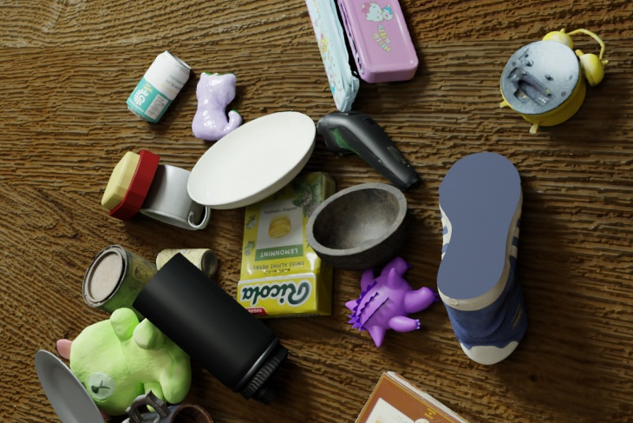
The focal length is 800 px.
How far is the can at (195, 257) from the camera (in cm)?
108.0
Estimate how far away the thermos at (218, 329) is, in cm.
95.2
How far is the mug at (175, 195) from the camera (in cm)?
107.9
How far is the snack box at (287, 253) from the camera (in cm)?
99.2
